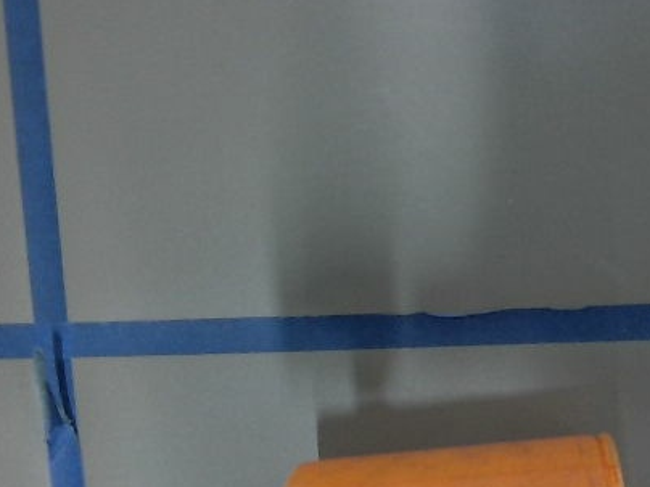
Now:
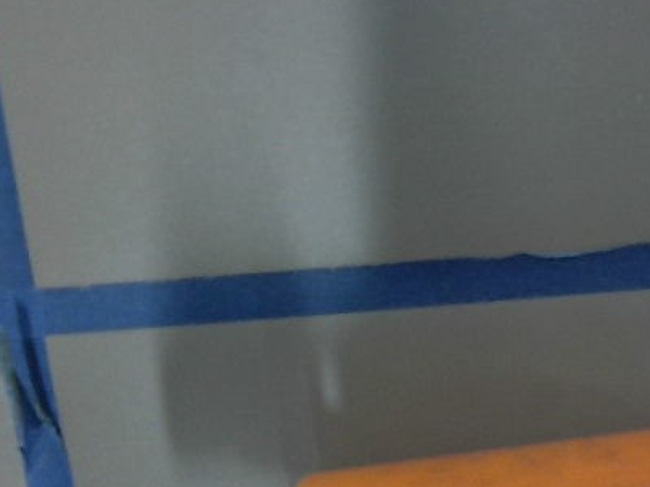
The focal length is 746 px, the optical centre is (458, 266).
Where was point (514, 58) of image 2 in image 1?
[418, 171]
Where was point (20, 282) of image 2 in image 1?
[57, 316]
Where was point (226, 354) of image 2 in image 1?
[201, 378]
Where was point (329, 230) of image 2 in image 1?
[281, 289]
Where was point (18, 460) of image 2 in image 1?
[44, 450]
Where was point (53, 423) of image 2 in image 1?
[72, 424]
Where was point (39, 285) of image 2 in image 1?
[70, 320]
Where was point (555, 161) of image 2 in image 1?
[448, 245]
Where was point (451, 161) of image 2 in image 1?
[372, 242]
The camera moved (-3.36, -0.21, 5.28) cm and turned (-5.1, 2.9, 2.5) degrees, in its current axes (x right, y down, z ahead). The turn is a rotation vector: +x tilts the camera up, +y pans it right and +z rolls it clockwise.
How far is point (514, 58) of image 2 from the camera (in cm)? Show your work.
Match in image 1: (418, 171)
Lens distortion: small
With the camera's turn undone = (418, 171) rotated by (5.1, -2.9, -2.5) degrees = (373, 105)
Parallax in x = 373 − 514 = -141 px
Pixels from centre = 373 − 458 = -85 px
Depth = (focal length × move right − pixels from centre × move ahead) ÷ parallax = (746 × (-3.36) − (-85) × 5.28) ÷ (-141) = (-2506.56 − (-448.8)) ÷ (-141) = -2057.76 ÷ (-141) = 14.6 cm
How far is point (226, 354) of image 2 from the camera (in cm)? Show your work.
Match in image 1: (201, 378)
Lens distortion: small
With the camera's turn undone = (201, 378) rotated by (5.1, -2.9, -2.5) degrees = (165, 324)
Parallax in x = 165 − 226 = -61 px
Pixels from centre = 165 − 458 = -293 px
Depth = (focal length × move right − pixels from centre × move ahead) ÷ parallax = (746 × (-3.36) − (-293) × 5.28) ÷ (-61) = (-2506.56 − (-1547.04)) ÷ (-61) = -959.52 ÷ (-61) = 15.7 cm
